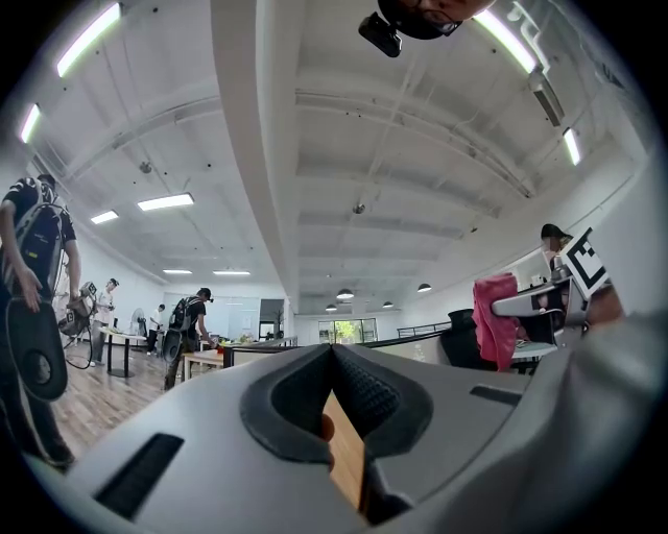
**I want the depth gap: how far behind the point at (325, 185) is the point at (331, 265)? Give it in m.**
2.57 m

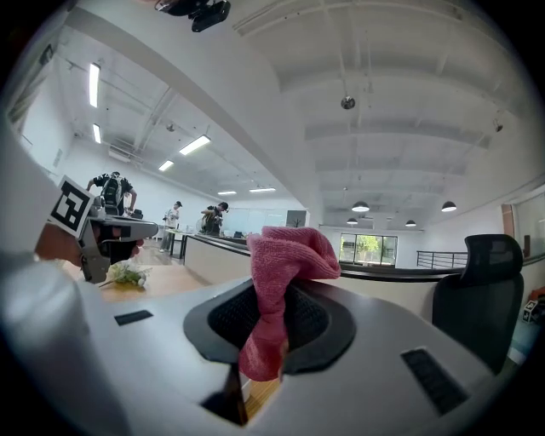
**I want the depth gap: how far behind the point at (311, 191) is the point at (189, 192)? Give it in m.**
1.45 m

